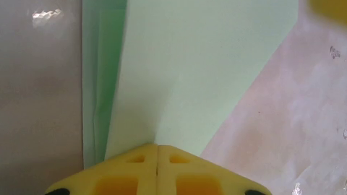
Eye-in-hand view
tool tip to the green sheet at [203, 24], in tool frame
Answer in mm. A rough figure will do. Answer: right: 16 mm, up: 38 mm, forward: 26 mm
